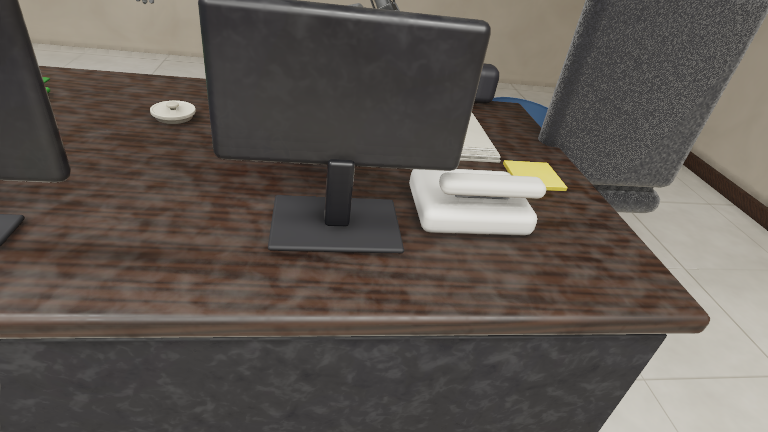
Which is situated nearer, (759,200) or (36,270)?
(36,270)

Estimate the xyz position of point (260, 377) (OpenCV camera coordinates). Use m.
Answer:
(-0.226, 0.295, 0.838)

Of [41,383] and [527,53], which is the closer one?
[41,383]

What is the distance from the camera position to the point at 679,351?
1.782 metres

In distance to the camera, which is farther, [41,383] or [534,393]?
[534,393]

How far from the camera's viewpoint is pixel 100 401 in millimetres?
828

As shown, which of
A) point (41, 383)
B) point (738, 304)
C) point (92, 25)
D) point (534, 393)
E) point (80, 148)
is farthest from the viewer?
point (92, 25)

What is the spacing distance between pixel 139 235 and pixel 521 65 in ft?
13.137

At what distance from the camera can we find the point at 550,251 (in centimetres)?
96.2

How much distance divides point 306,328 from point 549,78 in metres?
4.185

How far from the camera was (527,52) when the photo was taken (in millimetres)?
4121

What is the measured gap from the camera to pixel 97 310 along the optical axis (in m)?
0.699

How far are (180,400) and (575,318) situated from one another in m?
0.737

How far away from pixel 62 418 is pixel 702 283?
2.461 metres

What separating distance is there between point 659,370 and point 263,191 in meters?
1.579

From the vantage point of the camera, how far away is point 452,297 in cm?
81.5

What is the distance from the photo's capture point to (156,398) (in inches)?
33.11

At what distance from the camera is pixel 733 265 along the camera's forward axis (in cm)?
230.2

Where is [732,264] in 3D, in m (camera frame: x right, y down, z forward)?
(1.753, 0.244, 2.308)

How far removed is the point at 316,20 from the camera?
701 millimetres

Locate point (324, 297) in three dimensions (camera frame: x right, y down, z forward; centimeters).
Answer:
(-10.1, 13.8, 77.8)

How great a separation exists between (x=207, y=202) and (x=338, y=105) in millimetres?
374

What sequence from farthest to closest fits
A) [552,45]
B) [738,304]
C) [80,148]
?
[552,45], [738,304], [80,148]
